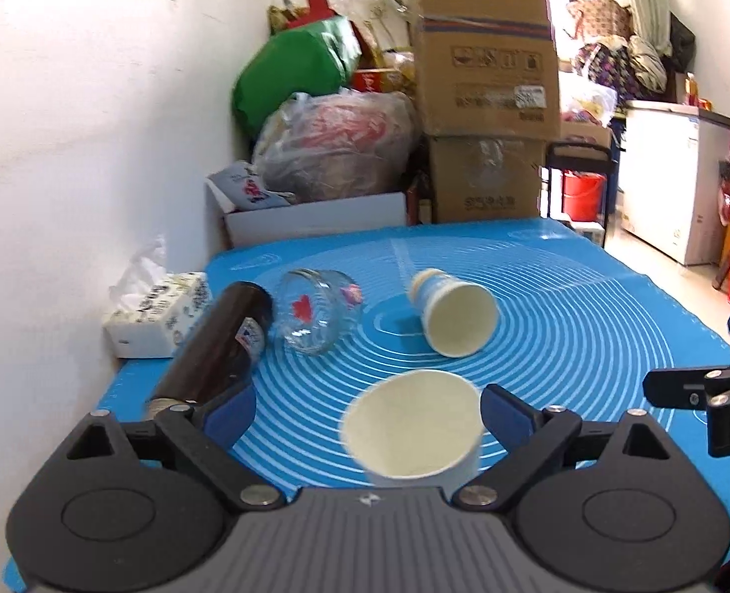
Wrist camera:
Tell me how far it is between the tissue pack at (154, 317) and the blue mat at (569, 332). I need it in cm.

That's roughly 41.5 cm.

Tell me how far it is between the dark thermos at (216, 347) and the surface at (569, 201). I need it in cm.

That's roughly 224.8 cm.

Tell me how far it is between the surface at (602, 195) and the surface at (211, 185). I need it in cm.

That's roughly 224.0 cm.

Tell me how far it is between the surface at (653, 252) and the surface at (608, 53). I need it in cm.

That's roughly 117.4 cm.

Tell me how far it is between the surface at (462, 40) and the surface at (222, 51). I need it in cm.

That's roughly 54.1 cm.

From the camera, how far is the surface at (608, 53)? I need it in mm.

Looks like 1446 mm.

